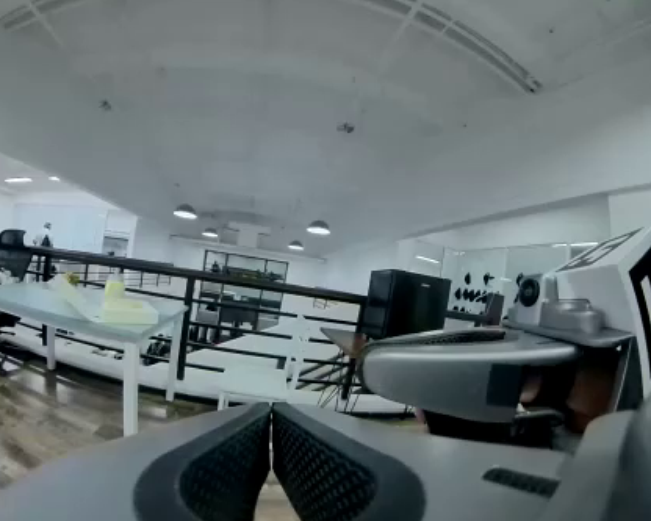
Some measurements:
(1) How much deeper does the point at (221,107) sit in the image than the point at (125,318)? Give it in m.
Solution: Roughly 1.89m
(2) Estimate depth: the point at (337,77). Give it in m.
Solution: Roughly 2.30m
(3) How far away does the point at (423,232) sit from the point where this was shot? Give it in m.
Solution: Roughly 4.18m
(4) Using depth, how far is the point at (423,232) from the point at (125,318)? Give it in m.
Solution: Roughly 4.34m
